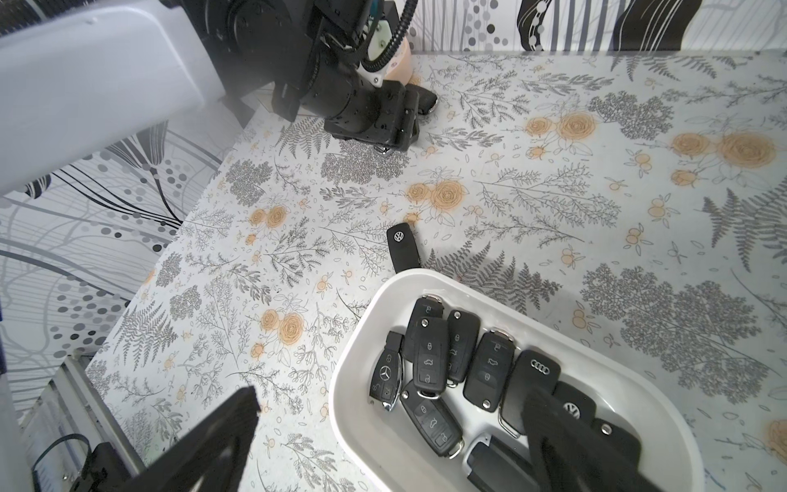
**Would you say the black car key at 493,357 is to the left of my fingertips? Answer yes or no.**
no

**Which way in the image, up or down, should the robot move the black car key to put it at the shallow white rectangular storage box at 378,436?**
down

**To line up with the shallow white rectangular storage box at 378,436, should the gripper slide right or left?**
left

